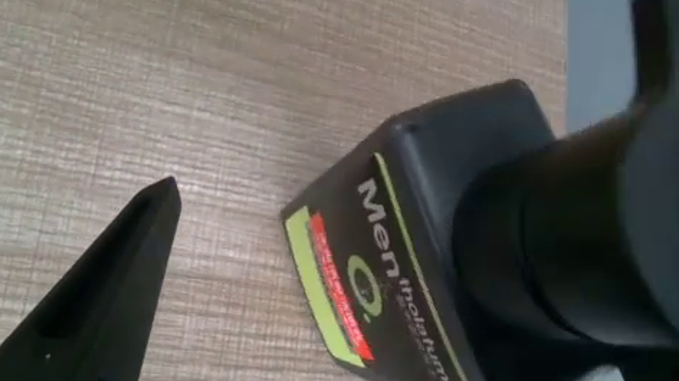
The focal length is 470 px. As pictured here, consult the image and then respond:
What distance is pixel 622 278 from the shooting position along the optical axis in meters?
0.062

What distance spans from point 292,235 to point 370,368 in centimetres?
5.4

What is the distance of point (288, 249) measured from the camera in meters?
0.184

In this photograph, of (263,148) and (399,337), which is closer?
(399,337)

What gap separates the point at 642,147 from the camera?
0.207 feet

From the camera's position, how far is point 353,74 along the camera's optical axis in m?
0.210

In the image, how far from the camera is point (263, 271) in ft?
0.588

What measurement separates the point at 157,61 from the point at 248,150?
0.048 metres

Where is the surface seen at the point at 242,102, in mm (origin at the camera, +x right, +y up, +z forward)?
(-39, 35, 189)

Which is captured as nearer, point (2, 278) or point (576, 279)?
point (576, 279)

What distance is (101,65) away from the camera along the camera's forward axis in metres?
0.173

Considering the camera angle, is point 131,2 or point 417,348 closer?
point 417,348

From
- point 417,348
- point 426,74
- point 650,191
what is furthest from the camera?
point 426,74

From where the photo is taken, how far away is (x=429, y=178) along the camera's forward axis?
95 millimetres

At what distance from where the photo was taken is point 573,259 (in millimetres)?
68

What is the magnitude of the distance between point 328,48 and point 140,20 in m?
0.077

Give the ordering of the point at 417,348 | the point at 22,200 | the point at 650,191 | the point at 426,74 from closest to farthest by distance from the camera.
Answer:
the point at 650,191
the point at 417,348
the point at 22,200
the point at 426,74

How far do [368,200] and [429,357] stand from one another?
40 mm

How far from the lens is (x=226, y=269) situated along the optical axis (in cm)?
17.4

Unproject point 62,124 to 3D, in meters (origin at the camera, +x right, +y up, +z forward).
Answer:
(-0.099, 0.024, 0.164)

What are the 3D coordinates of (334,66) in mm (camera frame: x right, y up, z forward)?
(-2, 54, 208)

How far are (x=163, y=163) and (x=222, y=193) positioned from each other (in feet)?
0.080

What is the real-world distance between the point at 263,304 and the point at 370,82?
4.24 inches
